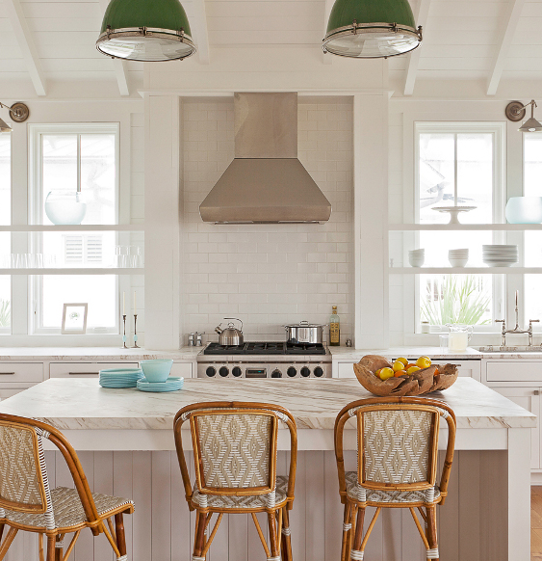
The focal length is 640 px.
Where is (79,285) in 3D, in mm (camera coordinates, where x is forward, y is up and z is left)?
(5531, -46, 1660)

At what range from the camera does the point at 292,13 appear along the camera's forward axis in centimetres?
474

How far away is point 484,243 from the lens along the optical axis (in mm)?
5502

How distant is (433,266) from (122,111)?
9.63 feet

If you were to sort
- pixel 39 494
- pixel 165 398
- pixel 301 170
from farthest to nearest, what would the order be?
pixel 301 170 → pixel 165 398 → pixel 39 494

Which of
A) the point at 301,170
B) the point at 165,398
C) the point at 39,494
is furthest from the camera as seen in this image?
the point at 301,170

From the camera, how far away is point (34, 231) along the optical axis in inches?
208

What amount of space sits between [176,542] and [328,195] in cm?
314

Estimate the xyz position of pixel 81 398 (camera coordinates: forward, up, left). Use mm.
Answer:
(2990, -550, 885)

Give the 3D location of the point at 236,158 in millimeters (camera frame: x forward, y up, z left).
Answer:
(4914, 939, 267)

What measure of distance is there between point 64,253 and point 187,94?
1.75 meters

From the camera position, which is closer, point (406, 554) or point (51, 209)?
point (406, 554)

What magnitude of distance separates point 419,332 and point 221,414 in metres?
3.44

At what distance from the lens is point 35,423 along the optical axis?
88.6 inches

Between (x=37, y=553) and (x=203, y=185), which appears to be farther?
(x=203, y=185)

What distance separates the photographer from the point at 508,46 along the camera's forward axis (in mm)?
4837

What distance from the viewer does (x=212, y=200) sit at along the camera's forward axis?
4701 mm

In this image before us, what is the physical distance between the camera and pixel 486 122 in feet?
17.7

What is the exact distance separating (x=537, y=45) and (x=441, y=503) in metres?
3.99

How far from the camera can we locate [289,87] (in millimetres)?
4946

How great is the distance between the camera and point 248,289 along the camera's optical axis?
5.38 m

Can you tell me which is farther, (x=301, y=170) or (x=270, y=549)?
(x=301, y=170)

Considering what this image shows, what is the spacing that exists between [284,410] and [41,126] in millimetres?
4048
